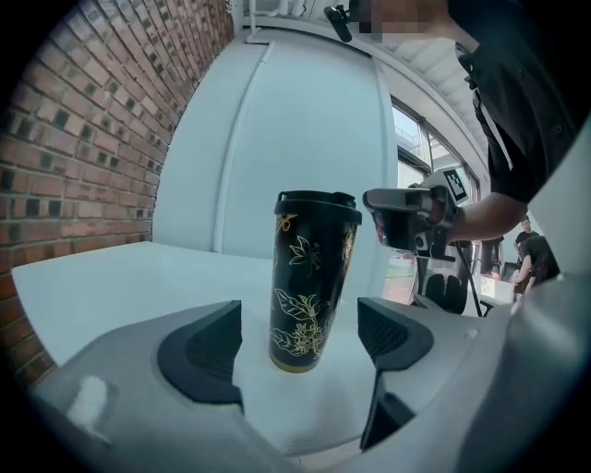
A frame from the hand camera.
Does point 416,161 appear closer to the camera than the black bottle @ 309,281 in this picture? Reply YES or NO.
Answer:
NO
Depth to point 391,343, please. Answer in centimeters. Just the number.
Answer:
4.5
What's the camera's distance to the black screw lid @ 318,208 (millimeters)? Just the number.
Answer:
103
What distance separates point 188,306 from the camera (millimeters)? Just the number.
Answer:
201
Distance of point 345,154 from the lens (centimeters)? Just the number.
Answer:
70.4
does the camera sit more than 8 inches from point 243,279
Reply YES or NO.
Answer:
YES
